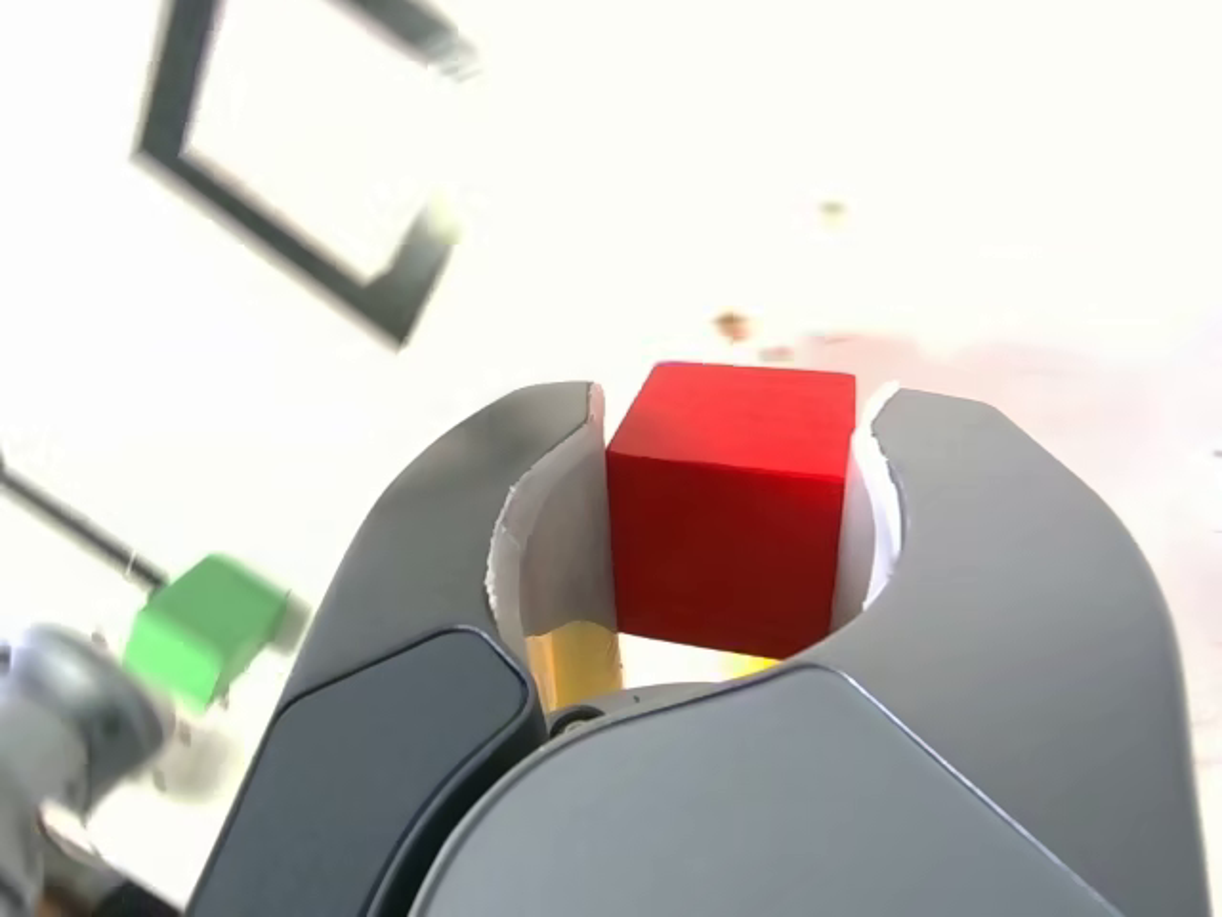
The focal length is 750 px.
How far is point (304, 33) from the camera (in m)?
0.203
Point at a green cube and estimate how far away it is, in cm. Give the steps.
Pixel: (201, 629)
Endpoints: (167, 691), (241, 566)
Apparent span = √((241 - 167)² + (691 - 566)²) = 145 px
Physical span ≈ 5.6 cm
Depth = focal length · physical span / apparent span = 750 · 5.6 / 145 = 29.0 cm
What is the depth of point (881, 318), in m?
0.197
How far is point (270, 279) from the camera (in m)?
0.243
